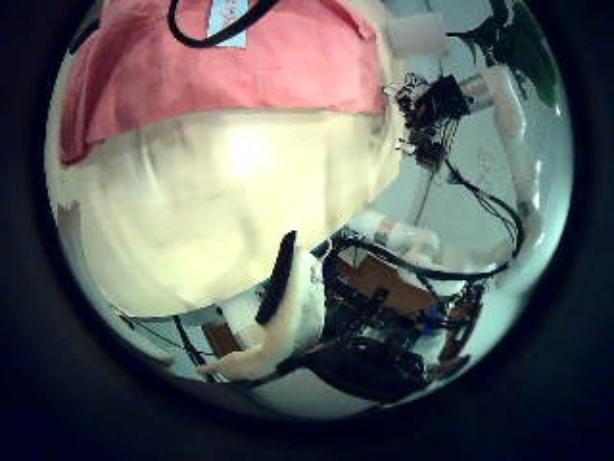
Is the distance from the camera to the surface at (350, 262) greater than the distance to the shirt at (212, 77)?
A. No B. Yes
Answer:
B
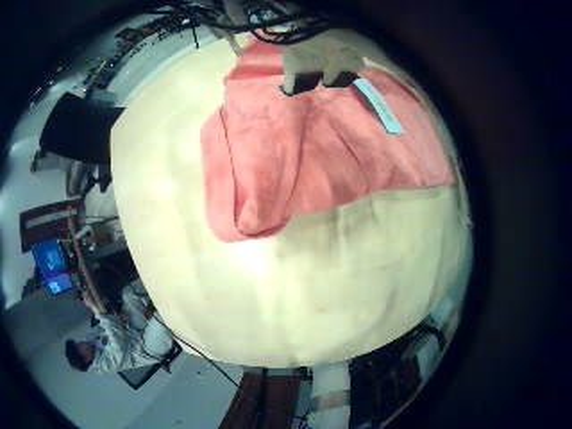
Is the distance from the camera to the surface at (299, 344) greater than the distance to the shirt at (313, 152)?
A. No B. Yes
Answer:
B
